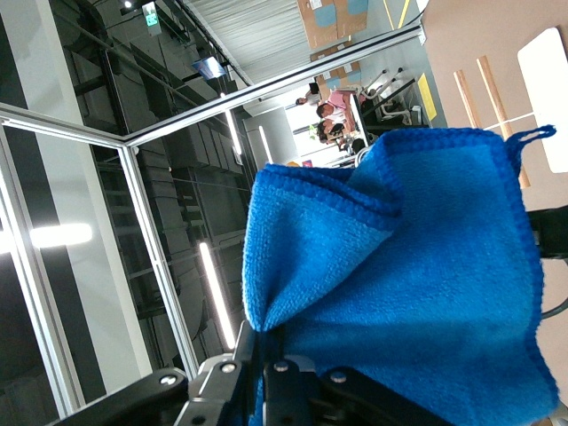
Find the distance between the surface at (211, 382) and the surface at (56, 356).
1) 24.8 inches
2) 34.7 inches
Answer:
2
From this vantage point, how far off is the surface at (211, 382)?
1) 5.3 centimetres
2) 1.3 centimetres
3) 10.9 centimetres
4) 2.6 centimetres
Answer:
3
